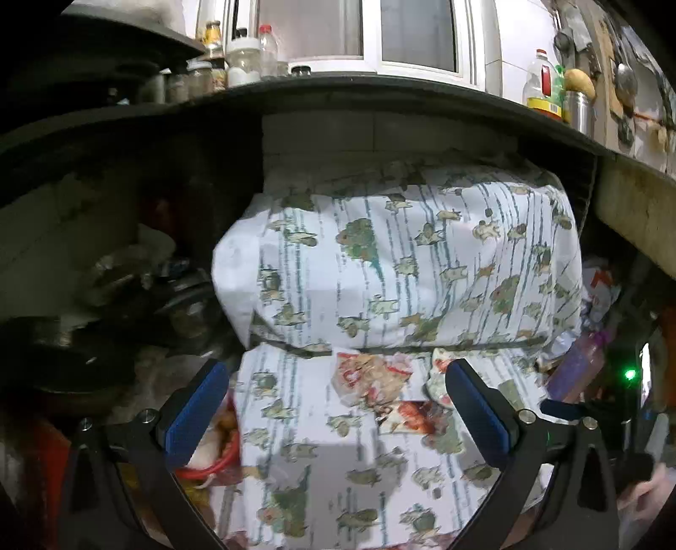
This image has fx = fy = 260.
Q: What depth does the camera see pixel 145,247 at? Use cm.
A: 51.3 cm.
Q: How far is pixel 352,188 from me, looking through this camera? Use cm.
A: 47.6 cm.
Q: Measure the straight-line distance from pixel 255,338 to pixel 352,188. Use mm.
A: 346 mm.
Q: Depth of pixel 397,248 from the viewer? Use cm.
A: 42.7 cm.
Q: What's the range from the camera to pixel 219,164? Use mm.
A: 414 mm.
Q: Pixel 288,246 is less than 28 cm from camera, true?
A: No.
